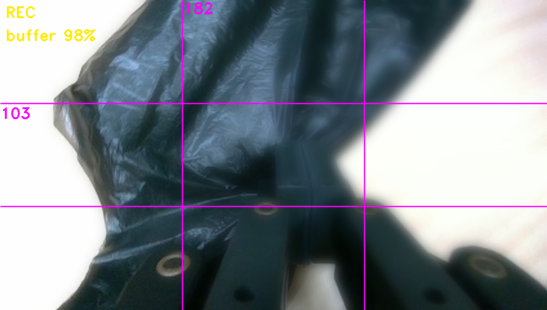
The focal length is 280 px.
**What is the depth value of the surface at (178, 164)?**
9.9 cm

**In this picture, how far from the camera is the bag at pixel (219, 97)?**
10.8 cm

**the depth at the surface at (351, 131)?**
9.9 cm

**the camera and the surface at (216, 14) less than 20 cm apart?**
yes

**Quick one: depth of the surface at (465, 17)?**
12.7 cm

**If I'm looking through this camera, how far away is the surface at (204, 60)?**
10.9 cm

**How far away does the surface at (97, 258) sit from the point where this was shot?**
8.9 cm

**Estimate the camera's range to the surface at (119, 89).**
10.3 cm

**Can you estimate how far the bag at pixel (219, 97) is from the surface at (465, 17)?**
11.7 cm

